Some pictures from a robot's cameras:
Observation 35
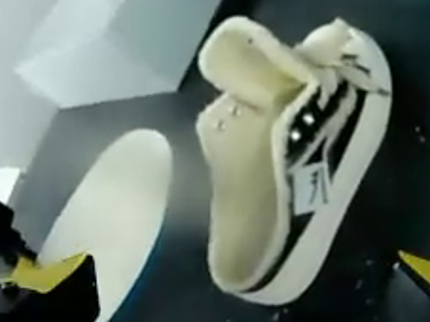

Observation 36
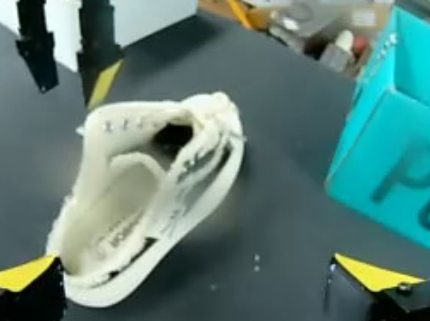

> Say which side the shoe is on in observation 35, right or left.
right
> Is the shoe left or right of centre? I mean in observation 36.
left
